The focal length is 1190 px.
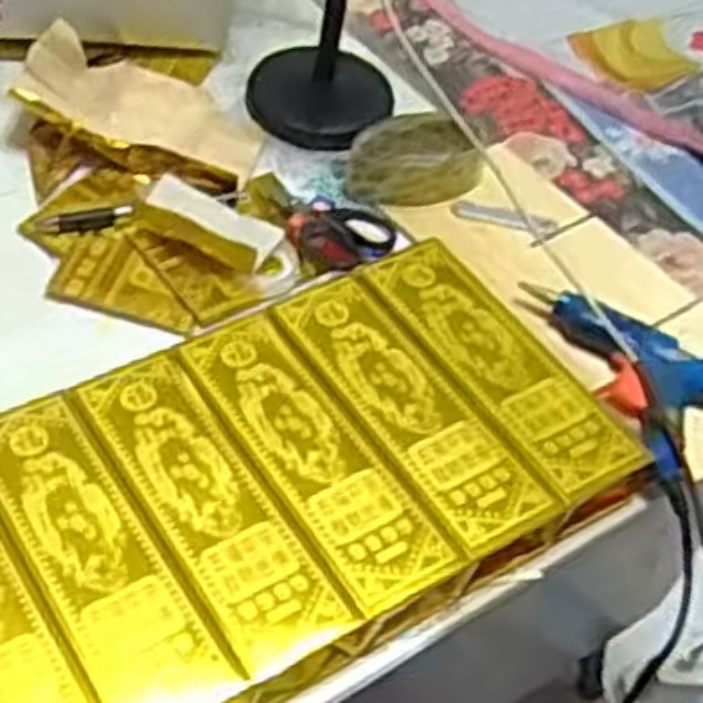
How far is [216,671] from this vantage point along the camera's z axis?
548 millimetres

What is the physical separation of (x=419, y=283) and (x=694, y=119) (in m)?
0.779

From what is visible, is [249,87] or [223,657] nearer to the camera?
[223,657]

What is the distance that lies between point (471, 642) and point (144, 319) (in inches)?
16.88

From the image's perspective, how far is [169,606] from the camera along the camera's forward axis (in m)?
0.562

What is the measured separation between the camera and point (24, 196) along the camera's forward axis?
765 mm

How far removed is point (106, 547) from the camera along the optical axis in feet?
1.893

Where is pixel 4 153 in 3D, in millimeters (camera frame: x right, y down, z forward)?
(-238, -136, 787)

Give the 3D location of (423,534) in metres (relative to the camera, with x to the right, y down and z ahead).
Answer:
(0.034, 0.091, 0.607)

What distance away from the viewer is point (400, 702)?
37.61 inches

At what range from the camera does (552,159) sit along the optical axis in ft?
4.554

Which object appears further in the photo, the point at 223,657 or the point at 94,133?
the point at 94,133

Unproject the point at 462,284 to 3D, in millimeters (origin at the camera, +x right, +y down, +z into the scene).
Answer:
(66, -41, 727)

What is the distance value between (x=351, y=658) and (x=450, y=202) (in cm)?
34.2

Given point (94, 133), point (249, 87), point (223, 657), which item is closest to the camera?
point (223, 657)

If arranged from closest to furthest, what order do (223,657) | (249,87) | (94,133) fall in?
1. (223,657)
2. (94,133)
3. (249,87)

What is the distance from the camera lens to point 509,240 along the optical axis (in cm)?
80.3

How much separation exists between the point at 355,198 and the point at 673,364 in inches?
9.15

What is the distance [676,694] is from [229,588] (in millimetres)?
519

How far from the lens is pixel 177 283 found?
0.737 meters

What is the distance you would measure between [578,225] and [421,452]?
0.813 ft

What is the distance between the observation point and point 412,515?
61.2 centimetres
